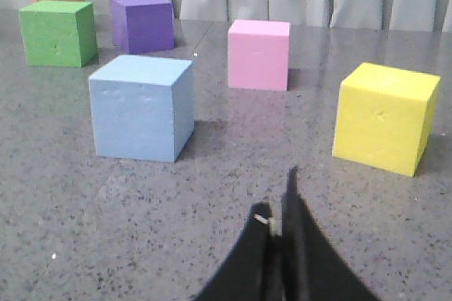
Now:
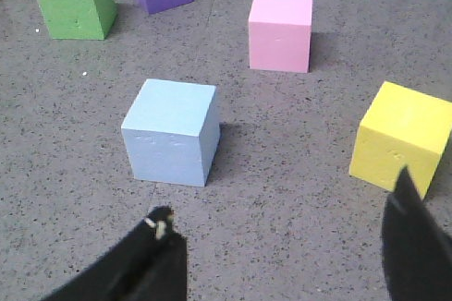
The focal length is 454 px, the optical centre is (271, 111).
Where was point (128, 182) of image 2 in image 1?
[88, 158]
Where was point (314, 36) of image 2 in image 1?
[292, 69]
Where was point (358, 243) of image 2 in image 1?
[346, 205]
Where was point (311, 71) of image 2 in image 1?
[289, 90]
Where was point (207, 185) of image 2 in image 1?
[177, 161]
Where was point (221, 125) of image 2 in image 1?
[196, 121]
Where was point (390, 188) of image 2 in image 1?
[377, 164]
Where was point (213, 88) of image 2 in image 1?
[189, 63]
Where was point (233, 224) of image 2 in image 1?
[204, 190]
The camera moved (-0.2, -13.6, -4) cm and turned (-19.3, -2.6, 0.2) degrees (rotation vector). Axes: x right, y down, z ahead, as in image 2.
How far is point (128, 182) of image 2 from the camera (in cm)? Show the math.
Match in image 1: (88, 158)
Lens distortion: small
With the camera's turn undone = (88, 158) rotated by (19.3, 2.6, -0.2) degrees = (108, 4)
Shift in y = 4 - 182 = -178 px
Pixels from centre = 4 - 111 = -107 px
Depth = (focal length × move down - pixels from centre × move ahead) / shift = (454 × (-13.6) - (-107) × (-4)) / (-178) = (-6174.4 - 428) / (-178) = -6602.4 / (-178) = 37.1 cm
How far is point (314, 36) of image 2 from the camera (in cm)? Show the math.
Match in image 1: (292, 69)
Lens distortion: small
With the camera's turn undone = (292, 69) rotated by (19.3, 2.6, -0.2) degrees = (315, -97)
Shift in y = -97 - 36 = -133 px
Pixels from centre = -97 - 111 = -208 px
Depth = (focal length × move down - pixels from centre × move ahead) / shift = (454 × (-13.6) - (-208) × (-4)) / (-133) = (-6174.4 - 832) / (-133) = -7006.4 / (-133) = 52.7 cm
